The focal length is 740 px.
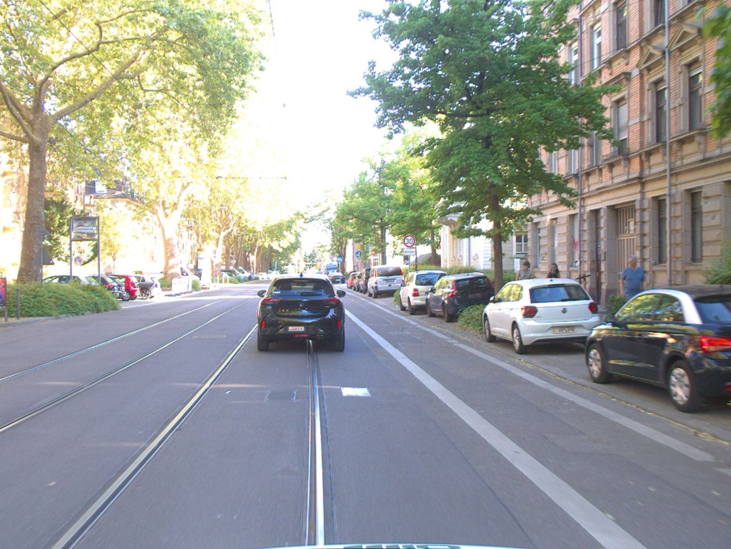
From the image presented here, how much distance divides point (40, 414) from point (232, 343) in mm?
7682

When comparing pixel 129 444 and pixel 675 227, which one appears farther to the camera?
pixel 675 227

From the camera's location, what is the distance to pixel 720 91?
8983 millimetres

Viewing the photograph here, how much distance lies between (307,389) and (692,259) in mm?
15840

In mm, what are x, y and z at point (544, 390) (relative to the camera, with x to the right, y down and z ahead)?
(2540, 1556, 10452)

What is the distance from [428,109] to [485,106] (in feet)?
9.82

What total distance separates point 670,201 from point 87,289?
22.7 meters

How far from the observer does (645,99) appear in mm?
24027

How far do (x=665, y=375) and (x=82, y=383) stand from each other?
7.82 metres

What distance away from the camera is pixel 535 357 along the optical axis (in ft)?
47.2

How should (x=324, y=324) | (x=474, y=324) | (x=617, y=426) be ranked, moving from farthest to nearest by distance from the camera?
(x=474, y=324)
(x=324, y=324)
(x=617, y=426)

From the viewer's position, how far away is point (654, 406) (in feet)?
30.0

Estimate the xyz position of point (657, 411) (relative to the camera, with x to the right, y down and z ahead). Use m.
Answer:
(3.52, 1.57, 8.91)

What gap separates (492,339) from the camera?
57.8ft

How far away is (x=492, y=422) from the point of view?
307 inches

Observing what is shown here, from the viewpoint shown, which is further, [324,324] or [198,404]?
[324,324]

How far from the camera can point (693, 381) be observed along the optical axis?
8.65 m

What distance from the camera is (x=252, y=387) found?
9.72 meters

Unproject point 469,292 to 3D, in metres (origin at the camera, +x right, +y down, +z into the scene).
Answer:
(3.33, 0.55, 23.63)

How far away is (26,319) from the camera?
75.3ft

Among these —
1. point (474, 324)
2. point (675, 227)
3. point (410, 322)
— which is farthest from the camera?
point (410, 322)

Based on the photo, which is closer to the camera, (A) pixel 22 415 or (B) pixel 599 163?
(A) pixel 22 415

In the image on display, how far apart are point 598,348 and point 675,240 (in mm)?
12219
